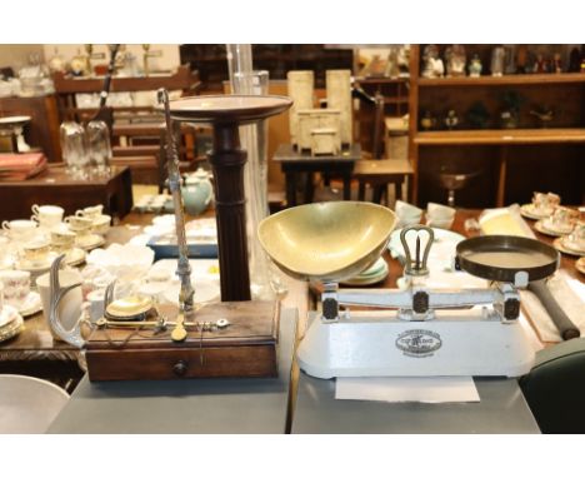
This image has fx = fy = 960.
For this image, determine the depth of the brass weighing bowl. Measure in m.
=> 1.97
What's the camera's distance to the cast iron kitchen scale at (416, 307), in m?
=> 1.82
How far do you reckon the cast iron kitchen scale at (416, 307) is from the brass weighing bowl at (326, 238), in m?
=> 0.26
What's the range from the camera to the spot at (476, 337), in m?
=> 1.83
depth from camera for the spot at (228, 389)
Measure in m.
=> 1.85
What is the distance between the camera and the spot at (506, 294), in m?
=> 1.81
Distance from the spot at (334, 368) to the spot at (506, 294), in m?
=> 0.35
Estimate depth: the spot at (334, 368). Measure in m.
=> 1.84
